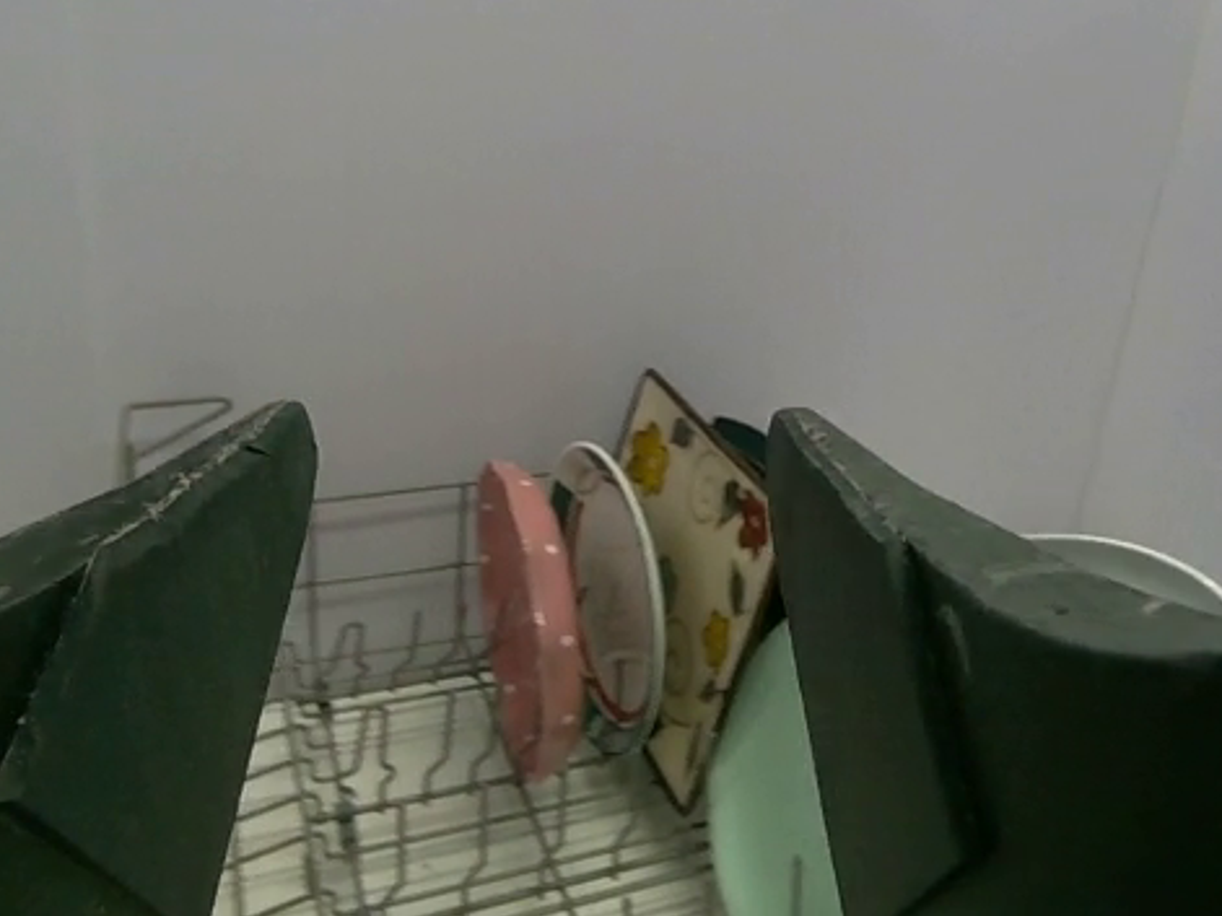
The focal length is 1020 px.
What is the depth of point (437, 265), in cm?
68.0
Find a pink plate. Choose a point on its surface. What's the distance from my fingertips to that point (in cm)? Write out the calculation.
Where the fingertips would meet: at (535, 428), depth ≈ 14.9 cm
Pink plate: at (530, 621), depth ≈ 56.9 cm
Forward = object depth - fingertip depth = 56.9 - 14.9 = 42.0 cm
Right of the fingertips ≈ -1.8 cm
Down from the fingertips ≈ 15.5 cm
Total distance = √(forward² + right² + down²) = √(42.0² + (-1.8)² + 15.5²) = 44.8 cm
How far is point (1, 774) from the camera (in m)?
0.070
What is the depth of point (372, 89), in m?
0.630
